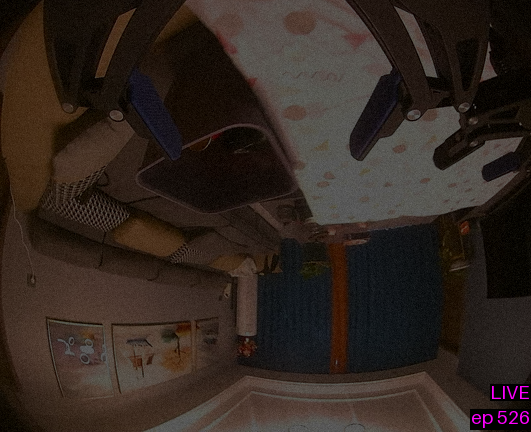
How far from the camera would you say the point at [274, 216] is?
1.34 m
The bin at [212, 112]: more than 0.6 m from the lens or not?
no
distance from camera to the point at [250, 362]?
3.05 m
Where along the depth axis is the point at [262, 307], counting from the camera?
3.35 m
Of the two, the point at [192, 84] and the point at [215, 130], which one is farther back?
the point at [192, 84]
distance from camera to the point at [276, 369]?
2.88 m
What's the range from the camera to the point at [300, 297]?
3.18 m
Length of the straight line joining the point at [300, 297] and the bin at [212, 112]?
3.36 m
